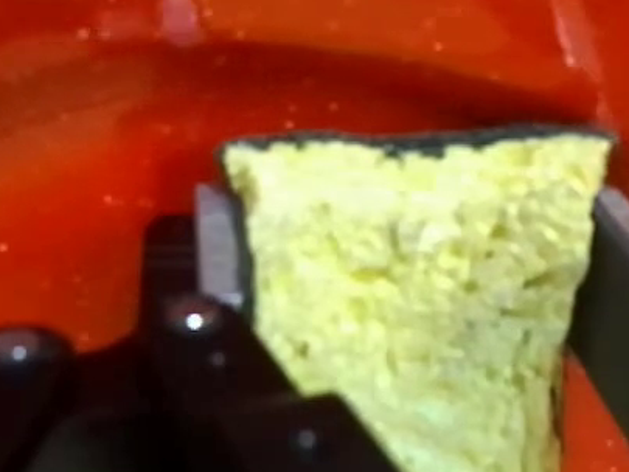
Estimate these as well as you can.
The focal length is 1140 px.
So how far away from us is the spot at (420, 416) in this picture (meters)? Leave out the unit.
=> 0.159
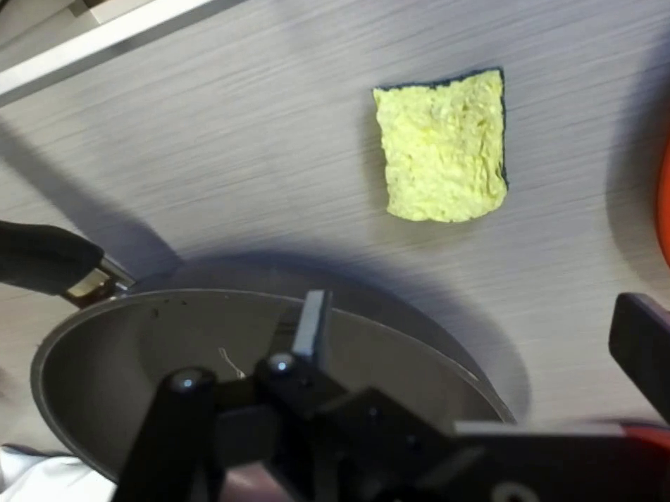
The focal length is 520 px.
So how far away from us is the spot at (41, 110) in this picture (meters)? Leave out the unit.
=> 0.263
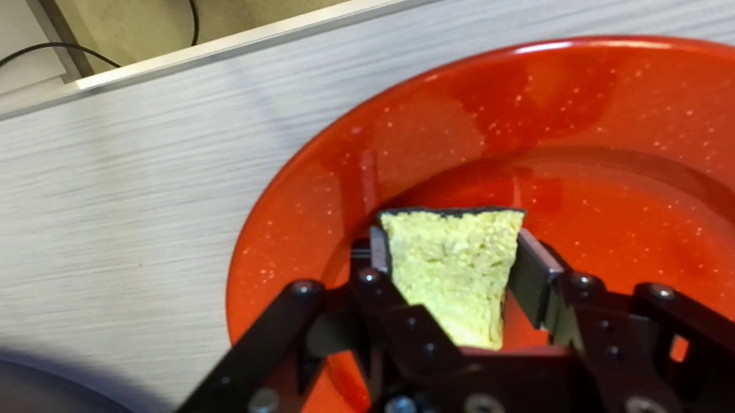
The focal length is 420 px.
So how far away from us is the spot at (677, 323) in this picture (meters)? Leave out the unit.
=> 0.107
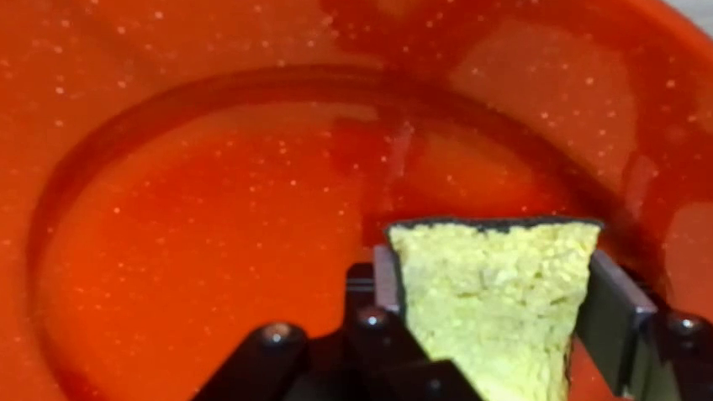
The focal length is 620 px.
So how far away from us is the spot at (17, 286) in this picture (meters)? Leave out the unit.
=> 0.176
